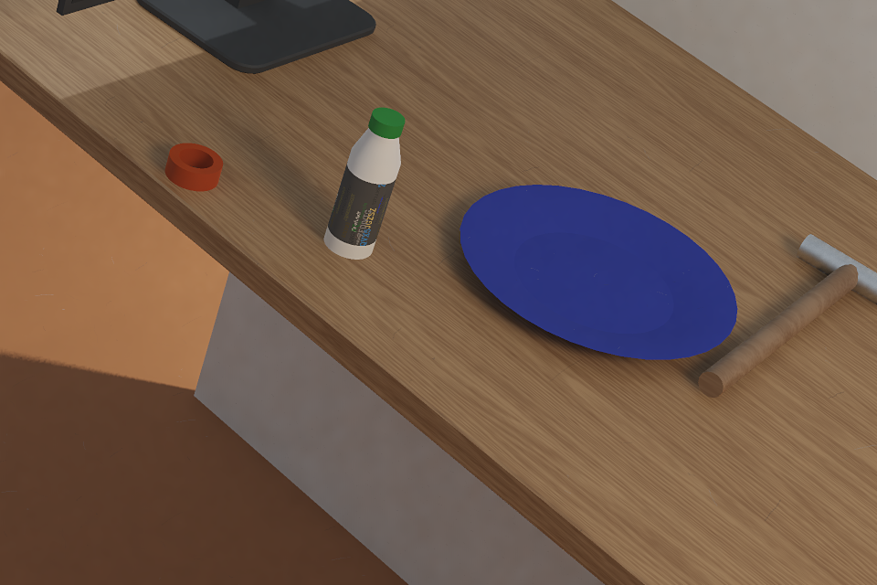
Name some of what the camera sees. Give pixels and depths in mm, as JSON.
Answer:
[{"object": "bottle", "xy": [366, 186], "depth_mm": 2073}, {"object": "hammer", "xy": [794, 314], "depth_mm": 2204}]

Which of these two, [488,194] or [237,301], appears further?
[237,301]

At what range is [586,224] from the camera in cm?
226.5

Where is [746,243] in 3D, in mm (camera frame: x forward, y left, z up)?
(2339, -305, 48)

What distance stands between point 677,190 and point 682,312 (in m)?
0.23

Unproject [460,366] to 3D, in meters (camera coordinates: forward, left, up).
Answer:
(2.029, -0.019, -0.063)

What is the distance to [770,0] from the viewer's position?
2.56m

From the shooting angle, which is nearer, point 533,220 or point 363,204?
point 363,204

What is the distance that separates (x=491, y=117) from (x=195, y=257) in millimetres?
1345

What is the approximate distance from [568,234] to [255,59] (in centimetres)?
36.2

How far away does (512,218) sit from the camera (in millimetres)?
2229

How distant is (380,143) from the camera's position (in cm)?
205.7

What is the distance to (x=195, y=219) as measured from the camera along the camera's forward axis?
2.11 metres

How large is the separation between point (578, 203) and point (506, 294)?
20.4 cm

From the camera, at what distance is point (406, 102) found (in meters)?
2.38

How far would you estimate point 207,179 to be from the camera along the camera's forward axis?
2.13m

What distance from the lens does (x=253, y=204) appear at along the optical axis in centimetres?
214.3
